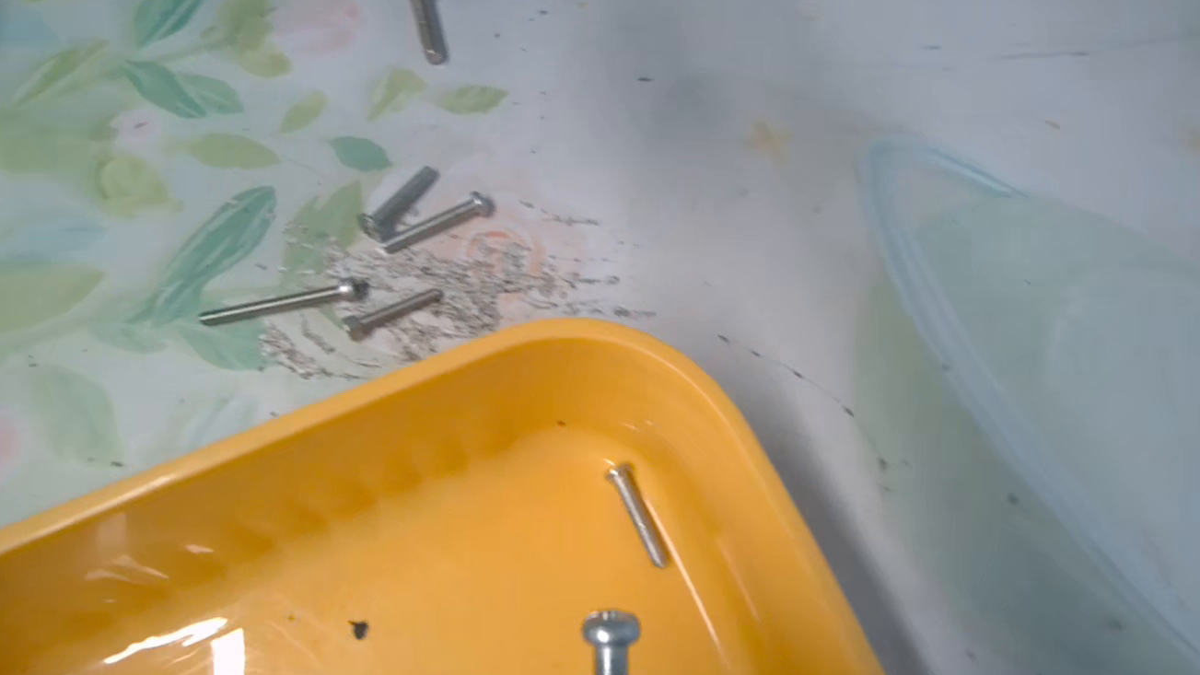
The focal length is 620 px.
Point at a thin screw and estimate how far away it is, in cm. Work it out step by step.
Position in the image: (352, 289)
Edge pixels: (199, 315), (367, 286)
Size in pixels = √((367 − 199)² + (315 − 286)²) = 170 px
Actual size ≈ 6.1 cm
Depth = focal length × actual size / size in pixels = 620 × 6.1 / 170 = 22.2 cm
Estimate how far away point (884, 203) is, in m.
0.276
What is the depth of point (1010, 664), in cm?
20.6
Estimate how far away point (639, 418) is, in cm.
20.6
